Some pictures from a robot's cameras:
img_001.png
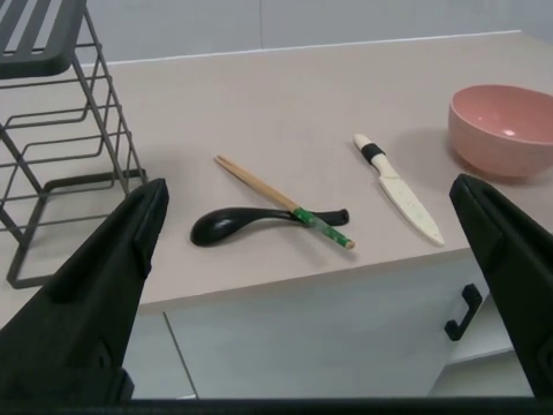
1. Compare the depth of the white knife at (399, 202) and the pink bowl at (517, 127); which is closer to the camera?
white knife
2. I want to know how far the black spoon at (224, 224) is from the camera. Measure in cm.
37.0
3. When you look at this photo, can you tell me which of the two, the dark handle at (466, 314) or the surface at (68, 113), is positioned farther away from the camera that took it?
surface at (68, 113)
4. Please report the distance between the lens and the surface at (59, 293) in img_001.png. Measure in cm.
8.1
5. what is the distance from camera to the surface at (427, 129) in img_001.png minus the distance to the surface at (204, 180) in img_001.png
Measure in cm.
7.8
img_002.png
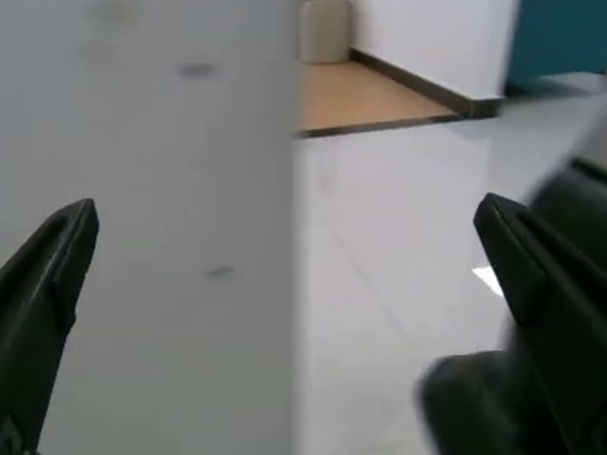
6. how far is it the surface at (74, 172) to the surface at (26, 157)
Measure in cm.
3.1
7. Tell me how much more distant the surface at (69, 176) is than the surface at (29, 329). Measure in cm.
24.9
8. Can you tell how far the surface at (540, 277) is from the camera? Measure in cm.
10.4
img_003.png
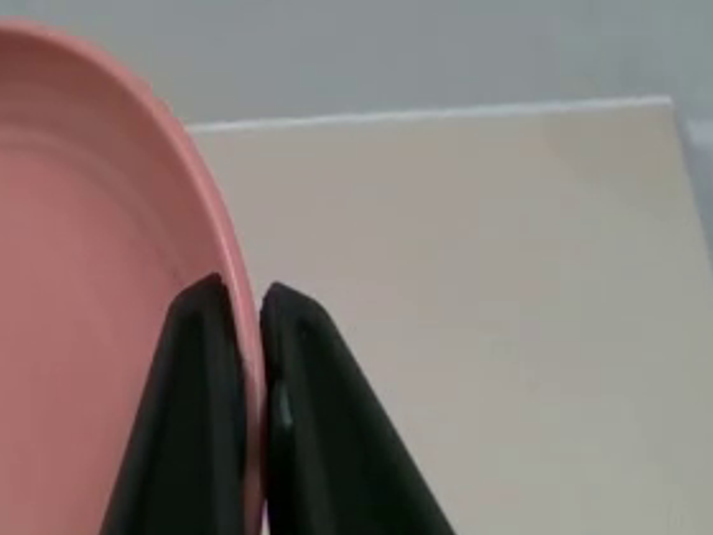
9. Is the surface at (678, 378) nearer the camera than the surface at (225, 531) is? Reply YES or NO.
NO
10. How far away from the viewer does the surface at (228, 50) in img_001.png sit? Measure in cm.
78.3
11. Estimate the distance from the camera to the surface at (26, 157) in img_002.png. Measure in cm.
31.6
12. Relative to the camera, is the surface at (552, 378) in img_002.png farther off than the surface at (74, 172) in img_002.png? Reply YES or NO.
NO
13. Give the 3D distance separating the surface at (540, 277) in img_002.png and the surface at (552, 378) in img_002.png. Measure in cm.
2.0
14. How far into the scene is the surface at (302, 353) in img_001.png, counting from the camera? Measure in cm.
47.4
